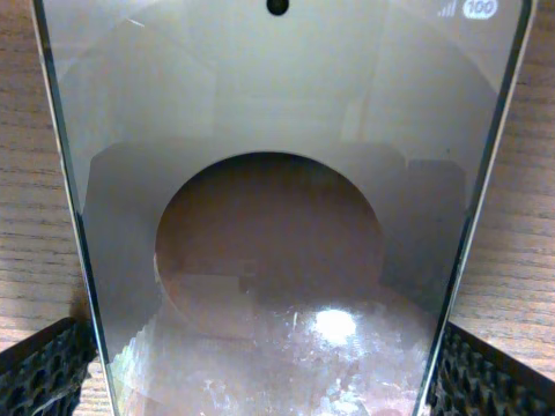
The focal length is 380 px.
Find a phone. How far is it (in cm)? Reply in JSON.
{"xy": [276, 125], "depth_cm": 6.7}
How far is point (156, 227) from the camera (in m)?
0.08
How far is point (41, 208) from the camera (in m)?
0.08
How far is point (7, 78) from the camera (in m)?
0.07
